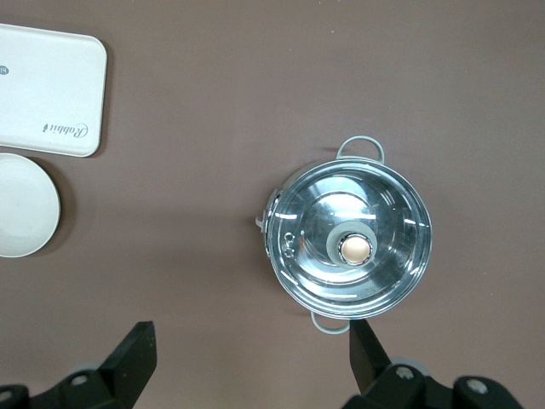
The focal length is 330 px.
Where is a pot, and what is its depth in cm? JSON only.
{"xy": [345, 226], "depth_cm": 45.2}
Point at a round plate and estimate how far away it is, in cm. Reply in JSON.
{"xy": [29, 196], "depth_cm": 63.2}
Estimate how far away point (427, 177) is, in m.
0.600
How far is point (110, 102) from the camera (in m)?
0.615
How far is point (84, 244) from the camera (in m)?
0.645
